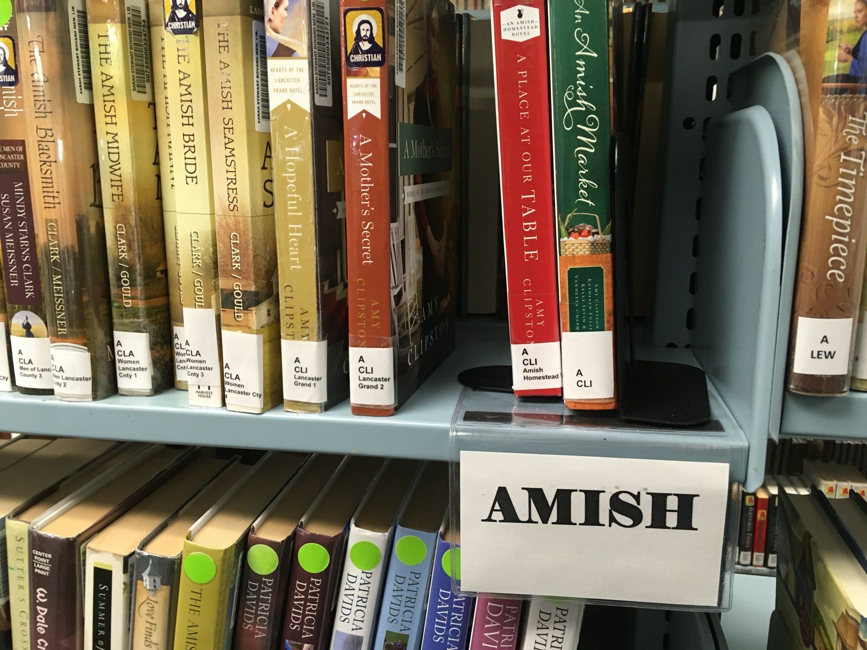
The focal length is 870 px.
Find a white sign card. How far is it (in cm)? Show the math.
Pixel: (593, 526)
Opposite edges: (460, 518), (723, 534)
Size in the image = √((723 - 460)² + (534 - 518)²) = 263 px
Physical size ≈ 12.2 cm
Depth = focal length × physical size / size in the image = 870 × 12.2 / 263 = 40.4 cm
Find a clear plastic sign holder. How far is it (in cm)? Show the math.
Pixel: (598, 444)
Opposite edges: (450, 452), (736, 525)
Size in the image = √((736 - 450)² + (525 - 452)²) = 295 px
Physical size ≈ 13.6 cm
Depth = focal length × physical size / size in the image = 870 × 13.6 / 295 = 40.1 cm
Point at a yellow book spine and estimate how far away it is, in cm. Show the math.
Pixel: (194, 204)
Opposite edges: (187, 3), (208, 405)
Size in the image = √((208 - 187)² + (405 - 3)²) = 403 px
Physical size ≈ 19.7 cm
Depth = focal length × physical size / size in the image = 870 × 19.7 / 403 = 42.5 cm
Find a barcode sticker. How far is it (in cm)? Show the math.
Pixel: (261, 79)
Opposite edges: (258, 21), (262, 132)
Size in the image = √((262 - 258)² + (132 - 21)²) = 111 px
Physical size ≈ 5.3 cm
Depth = focal length × physical size / size in the image = 870 × 5.3 / 111 = 41.5 cm
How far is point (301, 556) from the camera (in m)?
0.468
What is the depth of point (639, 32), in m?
0.525
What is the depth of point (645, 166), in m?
0.556
